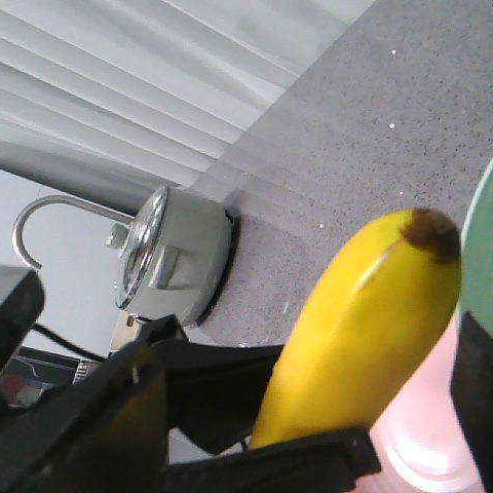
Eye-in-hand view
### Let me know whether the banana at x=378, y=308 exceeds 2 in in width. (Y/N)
N

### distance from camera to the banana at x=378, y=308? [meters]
0.132

